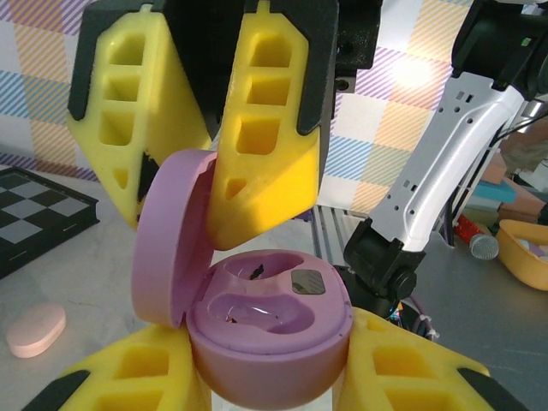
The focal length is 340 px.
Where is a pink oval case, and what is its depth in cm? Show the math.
Pixel: (36, 330)
Opposite edges: (23, 316), (52, 344)
Apparent size = sqrt((52 - 23)^2 + (344 - 316)^2) = 40 px
Real size ≈ 4.3 cm
Distance from the camera = focal length * real size / apparent size = 340 * 4.3 / 40 = 36.5 cm
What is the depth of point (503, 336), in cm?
50.7
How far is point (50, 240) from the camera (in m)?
0.475
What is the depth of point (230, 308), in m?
0.078
